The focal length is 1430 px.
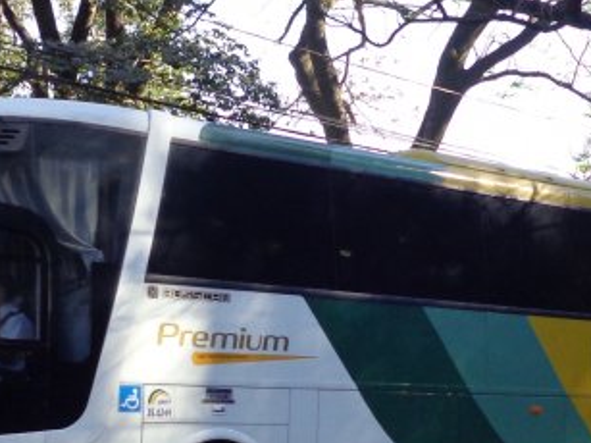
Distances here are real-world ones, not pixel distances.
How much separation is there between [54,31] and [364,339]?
9.26 metres

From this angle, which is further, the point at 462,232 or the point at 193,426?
the point at 462,232

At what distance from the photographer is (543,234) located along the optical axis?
1402 centimetres

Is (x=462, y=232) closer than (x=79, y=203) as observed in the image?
No

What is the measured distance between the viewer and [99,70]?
1806 centimetres

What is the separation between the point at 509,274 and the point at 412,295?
1356 mm

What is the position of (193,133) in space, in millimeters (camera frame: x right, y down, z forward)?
(-809, -695, 11411)

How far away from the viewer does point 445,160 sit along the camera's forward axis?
531 inches

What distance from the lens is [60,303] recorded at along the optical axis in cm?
1048

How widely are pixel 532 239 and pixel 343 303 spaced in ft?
8.65

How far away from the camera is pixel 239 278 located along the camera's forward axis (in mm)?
11472

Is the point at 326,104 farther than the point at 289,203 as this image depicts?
Yes

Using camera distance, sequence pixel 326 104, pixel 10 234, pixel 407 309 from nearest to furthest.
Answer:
pixel 10 234, pixel 407 309, pixel 326 104

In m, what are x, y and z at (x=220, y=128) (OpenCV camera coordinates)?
(-0.61, -0.76, 11.64)

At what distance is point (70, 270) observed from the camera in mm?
10556

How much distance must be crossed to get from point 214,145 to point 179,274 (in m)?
1.12

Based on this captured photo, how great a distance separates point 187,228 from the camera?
1124cm

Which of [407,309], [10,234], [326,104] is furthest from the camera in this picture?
[326,104]

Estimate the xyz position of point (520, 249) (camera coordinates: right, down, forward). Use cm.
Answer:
(216, 27, 1372)

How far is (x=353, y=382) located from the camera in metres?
12.1

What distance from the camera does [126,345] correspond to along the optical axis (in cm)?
1074

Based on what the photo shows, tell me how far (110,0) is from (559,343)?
8.01m

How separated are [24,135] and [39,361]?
1.64 m
